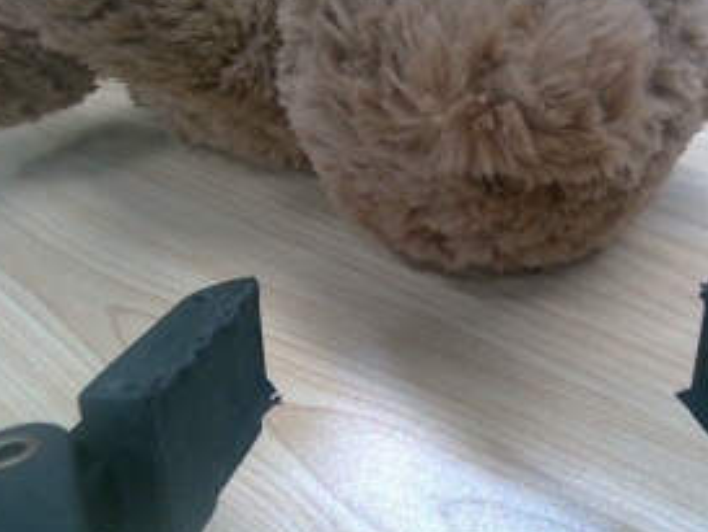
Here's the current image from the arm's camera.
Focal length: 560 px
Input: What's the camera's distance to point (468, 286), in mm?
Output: ~176mm
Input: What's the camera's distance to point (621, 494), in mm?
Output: ~118mm
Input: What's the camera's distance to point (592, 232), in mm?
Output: ~147mm
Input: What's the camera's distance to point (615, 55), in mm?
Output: ~100mm
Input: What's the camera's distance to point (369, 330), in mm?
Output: ~170mm
